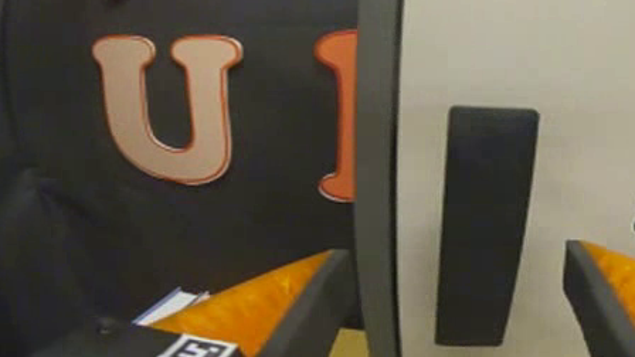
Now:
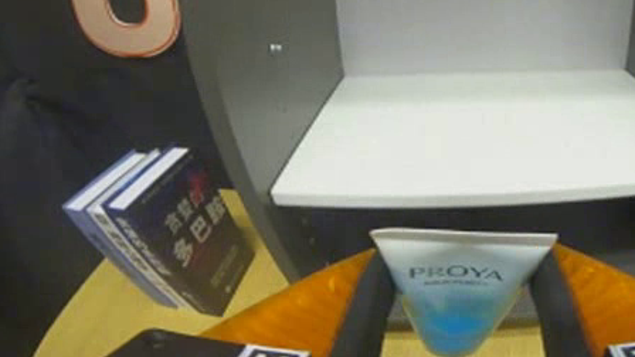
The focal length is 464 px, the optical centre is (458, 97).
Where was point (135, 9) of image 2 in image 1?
[179, 133]
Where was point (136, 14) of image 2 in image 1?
[179, 139]
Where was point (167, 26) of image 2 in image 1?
[216, 160]
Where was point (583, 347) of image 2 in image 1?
on the gripper
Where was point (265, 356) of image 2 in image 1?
on the gripper
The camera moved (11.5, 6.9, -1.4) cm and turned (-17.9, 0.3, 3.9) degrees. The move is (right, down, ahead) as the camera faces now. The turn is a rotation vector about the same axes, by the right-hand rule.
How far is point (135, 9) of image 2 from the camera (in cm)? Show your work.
Match in image 1: (179, 133)
Lens distortion: too large to triangulate
Estimated depth ≈ 69.2 cm
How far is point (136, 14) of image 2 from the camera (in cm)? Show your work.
Match in image 1: (179, 139)
Lens distortion: too large to triangulate
Estimated depth ≈ 69.6 cm
